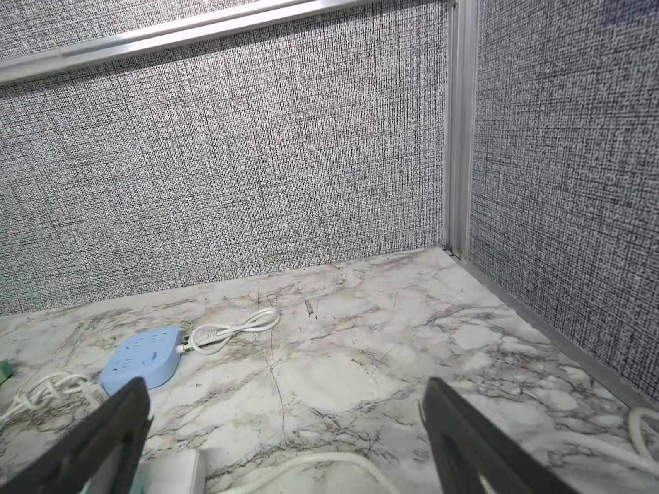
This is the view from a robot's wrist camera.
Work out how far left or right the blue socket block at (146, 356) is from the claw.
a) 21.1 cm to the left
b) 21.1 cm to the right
a
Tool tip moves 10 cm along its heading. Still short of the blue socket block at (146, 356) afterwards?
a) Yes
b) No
a
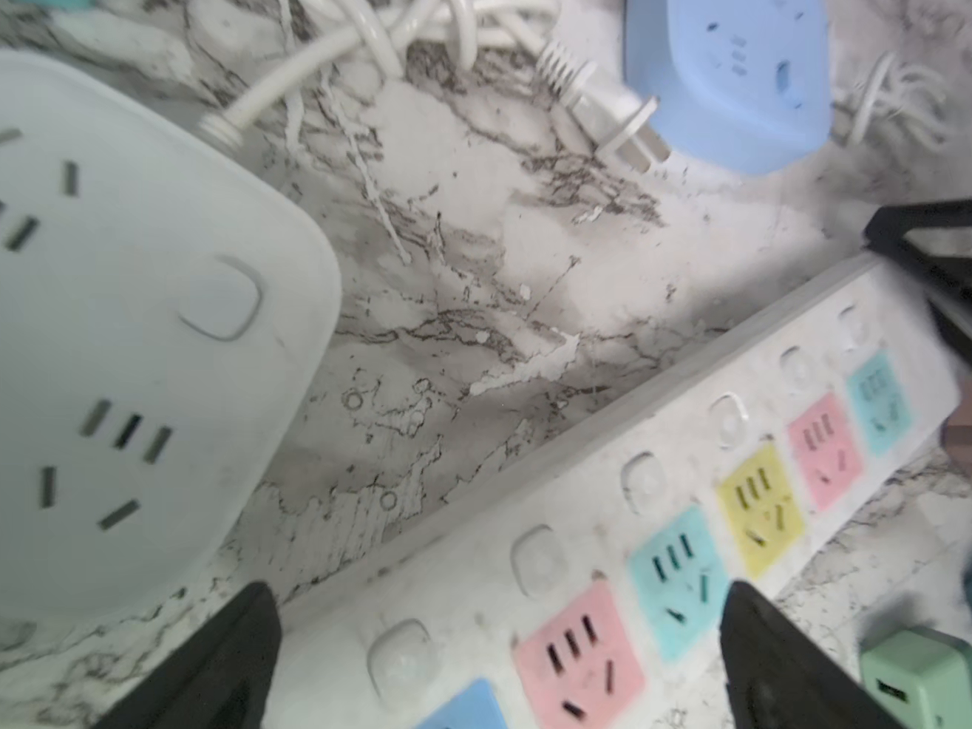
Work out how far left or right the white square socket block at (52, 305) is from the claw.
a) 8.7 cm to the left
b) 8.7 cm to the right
a
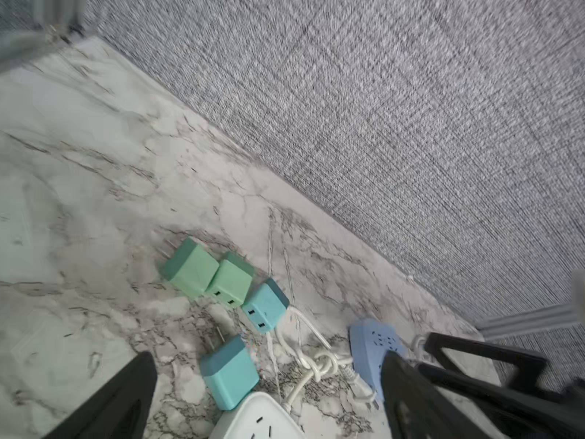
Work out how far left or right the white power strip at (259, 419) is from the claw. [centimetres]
0.4 cm to the left.
